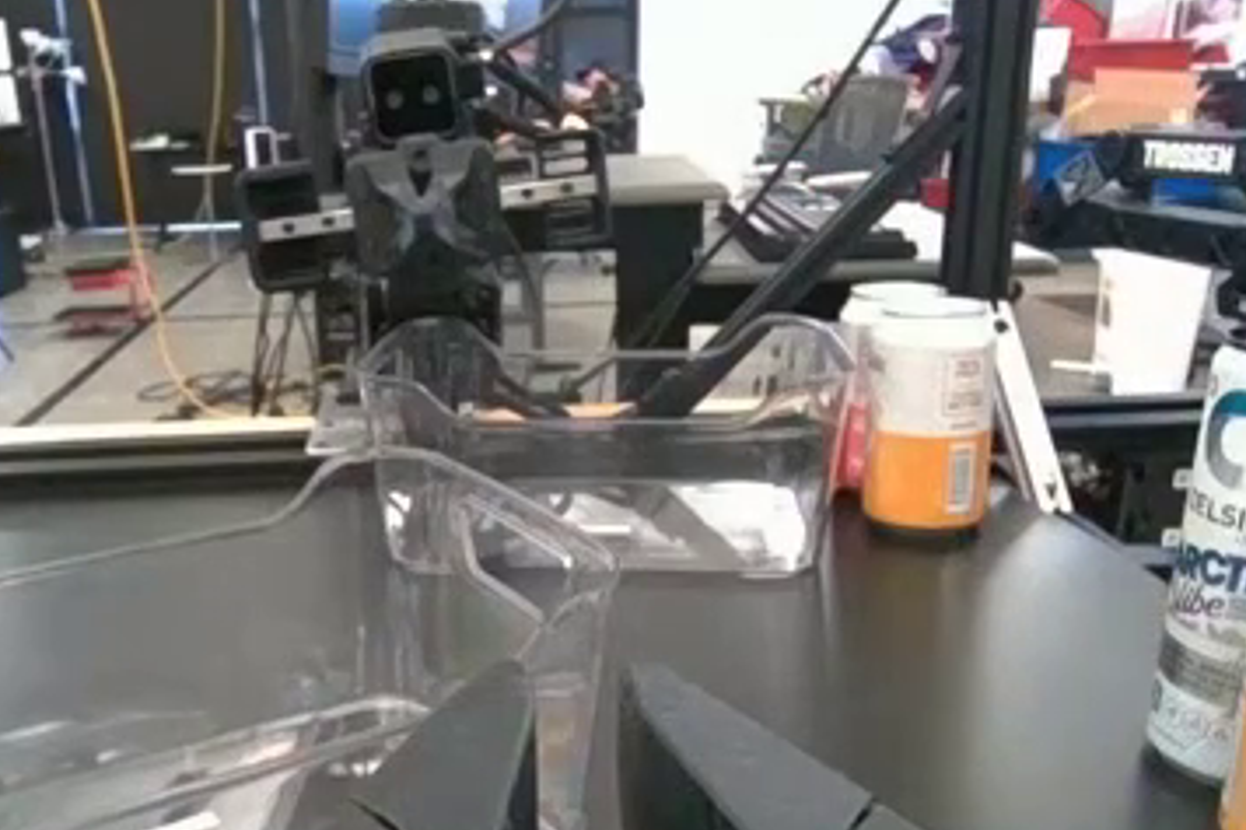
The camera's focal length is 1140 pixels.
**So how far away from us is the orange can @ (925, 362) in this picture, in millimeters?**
596 mm

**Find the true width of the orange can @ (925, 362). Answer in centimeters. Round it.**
6 cm

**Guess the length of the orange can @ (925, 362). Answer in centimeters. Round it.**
13 cm

